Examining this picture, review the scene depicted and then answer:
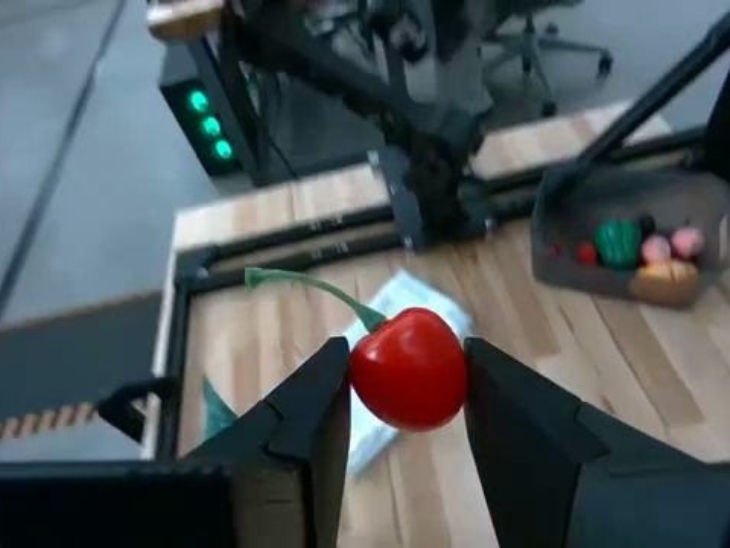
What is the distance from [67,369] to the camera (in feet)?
5.95

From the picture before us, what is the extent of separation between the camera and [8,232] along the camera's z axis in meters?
2.46

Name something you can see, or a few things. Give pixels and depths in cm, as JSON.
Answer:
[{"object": "red cherry", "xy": [409, 367], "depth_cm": 9.8}]

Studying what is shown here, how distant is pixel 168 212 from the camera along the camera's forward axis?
7.500 feet

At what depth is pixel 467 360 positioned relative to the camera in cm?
10.0

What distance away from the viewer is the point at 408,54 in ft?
1.91

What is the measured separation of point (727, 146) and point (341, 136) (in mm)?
1816

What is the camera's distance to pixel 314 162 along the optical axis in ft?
7.09

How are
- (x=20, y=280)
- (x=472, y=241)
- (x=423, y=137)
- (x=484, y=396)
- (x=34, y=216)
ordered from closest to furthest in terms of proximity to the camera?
1. (x=484, y=396)
2. (x=423, y=137)
3. (x=472, y=241)
4. (x=20, y=280)
5. (x=34, y=216)

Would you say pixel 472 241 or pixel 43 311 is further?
pixel 43 311

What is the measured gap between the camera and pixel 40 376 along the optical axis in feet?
5.95

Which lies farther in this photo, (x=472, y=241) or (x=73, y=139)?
(x=73, y=139)

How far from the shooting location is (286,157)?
2.24m

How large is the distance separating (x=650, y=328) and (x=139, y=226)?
7.253 ft

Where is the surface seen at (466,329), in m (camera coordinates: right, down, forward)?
(0.116, 0.064, 0.563)

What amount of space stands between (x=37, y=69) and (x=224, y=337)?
4.10 metres

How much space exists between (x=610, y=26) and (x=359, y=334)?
2.63m

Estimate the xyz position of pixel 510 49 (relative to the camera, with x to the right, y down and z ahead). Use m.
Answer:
(0.687, -1.062, 2.323)
